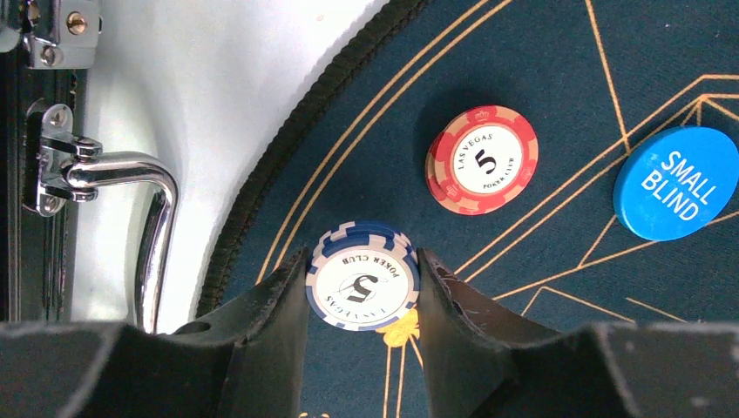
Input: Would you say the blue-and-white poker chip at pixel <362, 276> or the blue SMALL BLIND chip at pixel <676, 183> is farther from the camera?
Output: The blue SMALL BLIND chip.
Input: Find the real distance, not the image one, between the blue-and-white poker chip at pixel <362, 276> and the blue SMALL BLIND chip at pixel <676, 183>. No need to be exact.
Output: 137mm.
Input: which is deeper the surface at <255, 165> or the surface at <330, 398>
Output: The surface at <330, 398>.
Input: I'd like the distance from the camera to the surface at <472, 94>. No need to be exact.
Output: 140mm.
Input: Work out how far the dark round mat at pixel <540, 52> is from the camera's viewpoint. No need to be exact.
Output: 136mm.
